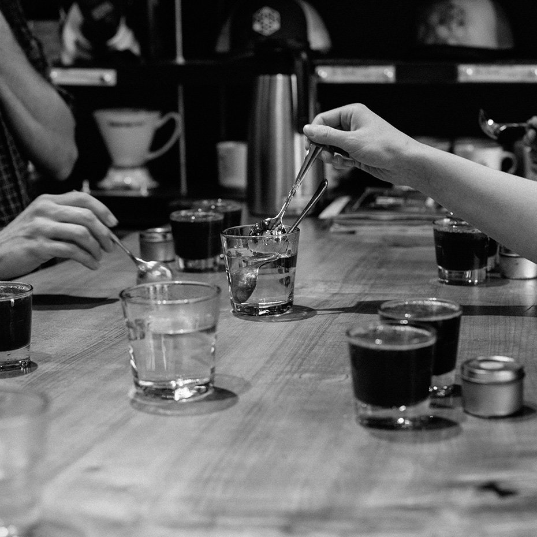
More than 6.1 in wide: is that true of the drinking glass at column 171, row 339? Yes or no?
no
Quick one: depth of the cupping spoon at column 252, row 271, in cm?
145.0 cm
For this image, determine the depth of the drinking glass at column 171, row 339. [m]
1.171 m
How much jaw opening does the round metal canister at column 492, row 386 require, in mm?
52 mm
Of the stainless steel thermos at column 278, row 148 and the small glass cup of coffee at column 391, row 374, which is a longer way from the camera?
the stainless steel thermos
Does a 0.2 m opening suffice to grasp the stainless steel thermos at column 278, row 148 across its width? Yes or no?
yes
